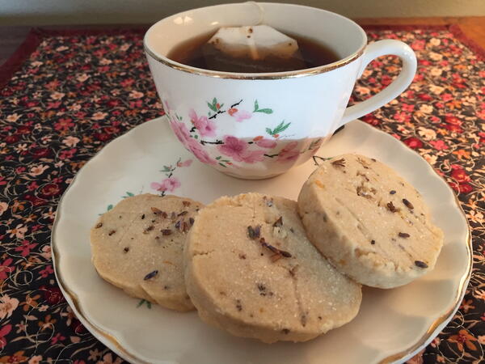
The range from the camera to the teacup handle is 9 in.
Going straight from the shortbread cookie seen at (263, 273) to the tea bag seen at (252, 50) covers 4 in.
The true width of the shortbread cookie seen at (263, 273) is 2 in.
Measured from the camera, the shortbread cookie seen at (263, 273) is 7 in away.
